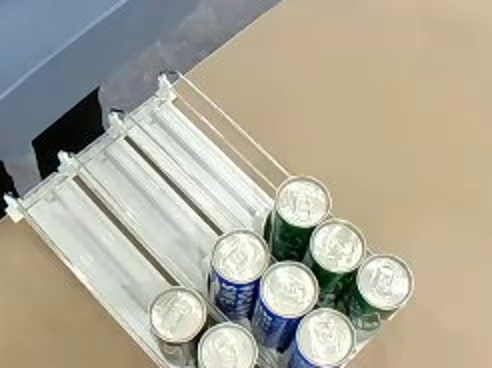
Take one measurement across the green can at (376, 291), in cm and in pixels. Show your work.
Actual size ≈ 4.8 cm
Opposite edges: (358, 273), (396, 311)
Size in the image = √((396 − 358)² + (311 − 273)²) = 54 px
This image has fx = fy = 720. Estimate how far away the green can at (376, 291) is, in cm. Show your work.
Depth = focal length × actual size / size in the image = 720 × 4.8 / 54 = 64.0 cm
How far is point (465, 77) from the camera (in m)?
0.878
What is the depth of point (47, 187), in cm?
80.6
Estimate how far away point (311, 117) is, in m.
0.849
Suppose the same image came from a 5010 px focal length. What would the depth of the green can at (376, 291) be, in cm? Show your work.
Depth = focal length × actual size / size in the image = 5010 × 4.8 / 54 = 445.3 cm
